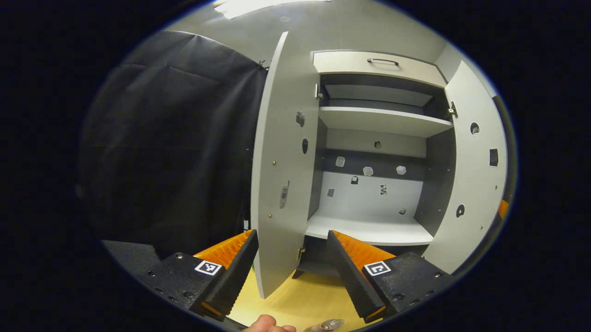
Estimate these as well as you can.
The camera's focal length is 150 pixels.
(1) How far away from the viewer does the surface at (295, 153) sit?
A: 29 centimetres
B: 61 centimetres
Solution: A
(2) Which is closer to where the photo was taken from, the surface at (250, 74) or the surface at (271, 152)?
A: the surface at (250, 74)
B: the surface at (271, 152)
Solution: B
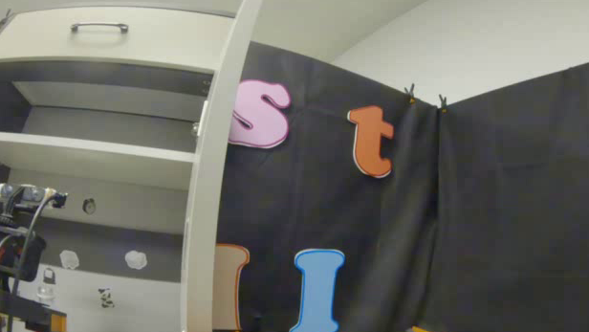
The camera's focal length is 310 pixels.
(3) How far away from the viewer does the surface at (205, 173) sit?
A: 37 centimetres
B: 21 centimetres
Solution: A
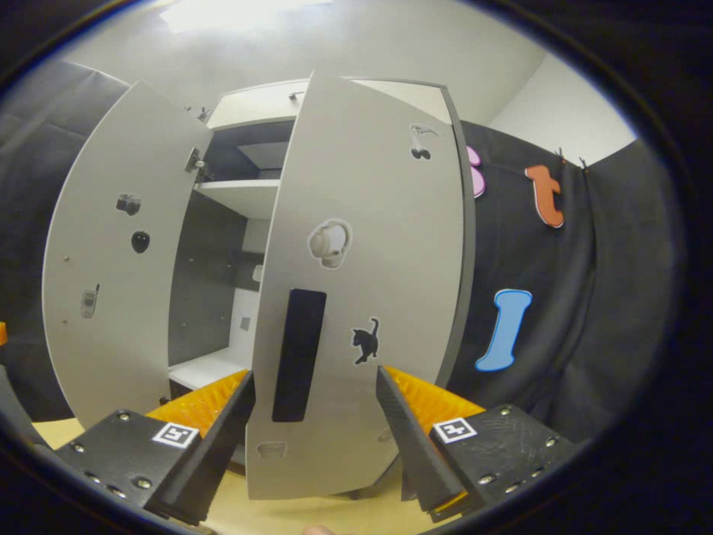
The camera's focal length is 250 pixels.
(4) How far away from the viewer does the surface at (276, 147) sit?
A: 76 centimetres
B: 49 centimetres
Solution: B
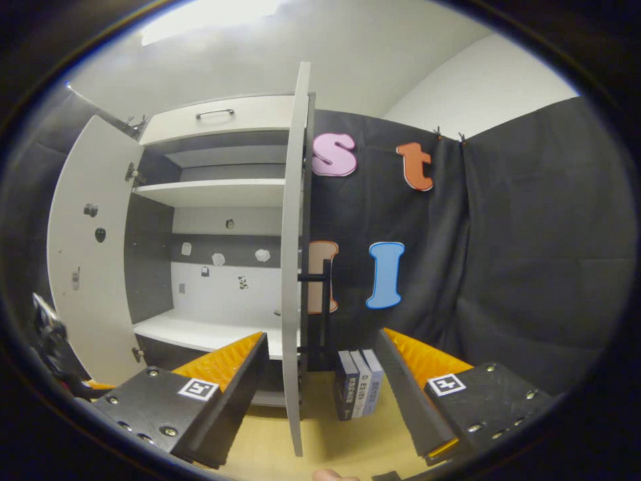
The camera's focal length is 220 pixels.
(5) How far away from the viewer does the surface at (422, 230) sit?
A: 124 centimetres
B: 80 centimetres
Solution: B
